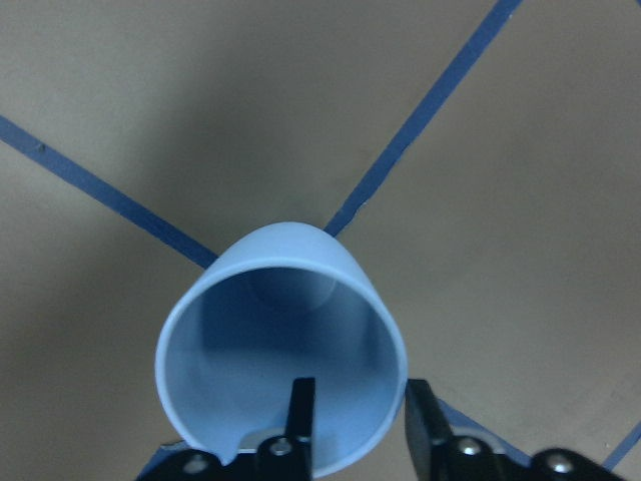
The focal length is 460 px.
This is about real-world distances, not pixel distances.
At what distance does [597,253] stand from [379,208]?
0.426 ft

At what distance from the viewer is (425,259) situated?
0.835ft

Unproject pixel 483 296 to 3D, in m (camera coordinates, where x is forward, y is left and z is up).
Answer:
(0.263, -0.091, -0.030)

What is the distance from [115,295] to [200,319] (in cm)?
8.4

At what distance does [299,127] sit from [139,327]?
135 millimetres

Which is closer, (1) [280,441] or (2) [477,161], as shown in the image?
(1) [280,441]

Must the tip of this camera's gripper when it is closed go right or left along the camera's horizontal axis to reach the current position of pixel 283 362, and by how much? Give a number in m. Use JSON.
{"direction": "left", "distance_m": 0.031}

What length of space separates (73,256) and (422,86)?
195mm

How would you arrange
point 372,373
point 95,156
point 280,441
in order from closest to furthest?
point 280,441 < point 372,373 < point 95,156

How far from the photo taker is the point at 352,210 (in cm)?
24.4

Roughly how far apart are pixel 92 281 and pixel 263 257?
140mm

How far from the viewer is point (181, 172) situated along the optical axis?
0.231 m

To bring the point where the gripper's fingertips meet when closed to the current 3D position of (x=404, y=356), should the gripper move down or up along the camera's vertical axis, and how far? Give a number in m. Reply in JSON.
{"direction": "up", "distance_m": 0.019}

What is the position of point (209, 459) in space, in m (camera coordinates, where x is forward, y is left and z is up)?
(0.107, 0.026, -0.050)

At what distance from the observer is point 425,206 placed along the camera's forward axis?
0.247m

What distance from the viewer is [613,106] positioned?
24.4 centimetres

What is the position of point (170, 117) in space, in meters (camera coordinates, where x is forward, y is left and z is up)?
(0.224, 0.074, 0.060)

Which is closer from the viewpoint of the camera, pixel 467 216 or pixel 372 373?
pixel 372 373

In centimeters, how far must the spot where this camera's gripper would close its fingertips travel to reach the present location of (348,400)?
2.4

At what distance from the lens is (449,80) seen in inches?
9.17

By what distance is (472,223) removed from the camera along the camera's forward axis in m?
0.252

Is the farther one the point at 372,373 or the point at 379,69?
the point at 379,69

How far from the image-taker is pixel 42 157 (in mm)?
222

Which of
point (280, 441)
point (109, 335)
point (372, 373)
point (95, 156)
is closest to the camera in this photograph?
point (280, 441)

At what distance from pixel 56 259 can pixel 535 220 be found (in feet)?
0.831

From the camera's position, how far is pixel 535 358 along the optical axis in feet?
0.907

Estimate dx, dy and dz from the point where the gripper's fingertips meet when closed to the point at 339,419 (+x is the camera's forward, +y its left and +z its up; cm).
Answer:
(1.5, 0.6, -0.9)
